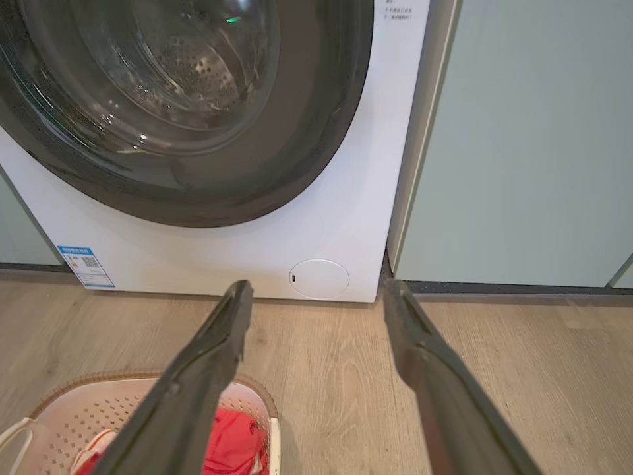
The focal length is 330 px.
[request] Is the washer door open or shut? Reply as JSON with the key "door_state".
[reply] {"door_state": "shut"}
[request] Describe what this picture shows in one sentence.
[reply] Two dark gripper fingers point toward a white front-loading washing machine set between pale green panels, with a basket holding red fabric on the wood-look floor.
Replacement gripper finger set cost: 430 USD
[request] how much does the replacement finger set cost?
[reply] The replacement gripper finger set costs 430 USD.
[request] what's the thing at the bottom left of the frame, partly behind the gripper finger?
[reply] a pale pink laundry basket
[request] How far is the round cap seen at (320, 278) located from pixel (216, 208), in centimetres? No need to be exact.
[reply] roughly 24 centimetres
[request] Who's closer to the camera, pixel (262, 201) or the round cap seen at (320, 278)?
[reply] pixel (262, 201)
